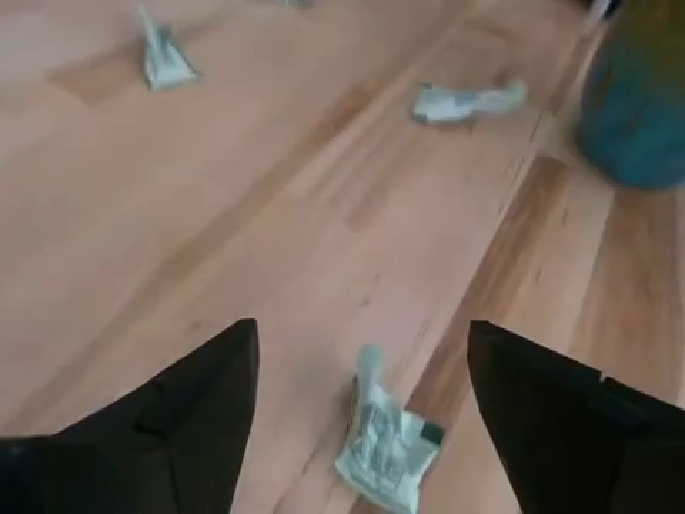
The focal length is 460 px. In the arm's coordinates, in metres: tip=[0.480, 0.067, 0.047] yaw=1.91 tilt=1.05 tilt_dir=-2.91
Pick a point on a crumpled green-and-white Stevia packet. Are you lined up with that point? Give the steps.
Crumpled green-and-white Stevia packet: at (384, 436)
Going straight down, the gripper lands at: (331, 414)
Error right in the image ≈ 0.015 m
Error up in the image ≈ -0.008 m
Image right, in the arm's axes = (cos(yaw), sin(yaw)) = (cos(1.91), sin(1.91)) = (-0.333, 0.943)
Image up, in the arm's axes = (-sin(yaw), cos(yaw)) = (-0.943, -0.333)
Move = error right * image right + error up * image up = 0.015 * (-0.333, 0.943) + (-0.008) * (-0.943, -0.333) = (0.003, 0.017) m
Target = tip + move = (0.480, 0.067) + (0.003, 0.017) = (0.483, 0.084) m
Length of the move = sqrt(0.003^2 + 0.017^2) = 0.017 m
Lined up (within 0.02 m)? 0.017 < 0.02, so yes
